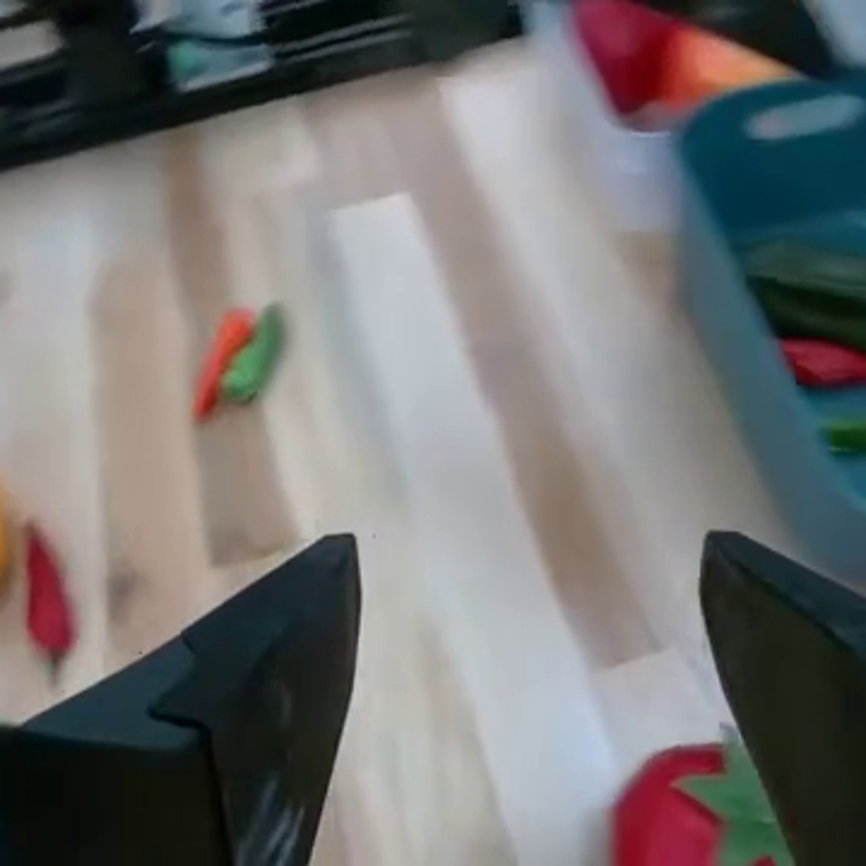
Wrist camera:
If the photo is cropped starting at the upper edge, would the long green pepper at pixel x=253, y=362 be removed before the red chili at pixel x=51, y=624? Yes
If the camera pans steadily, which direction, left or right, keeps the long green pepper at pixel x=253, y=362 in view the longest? Left
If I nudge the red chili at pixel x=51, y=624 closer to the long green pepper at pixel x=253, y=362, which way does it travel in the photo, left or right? Right
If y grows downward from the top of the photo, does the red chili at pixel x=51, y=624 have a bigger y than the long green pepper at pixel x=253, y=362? Yes
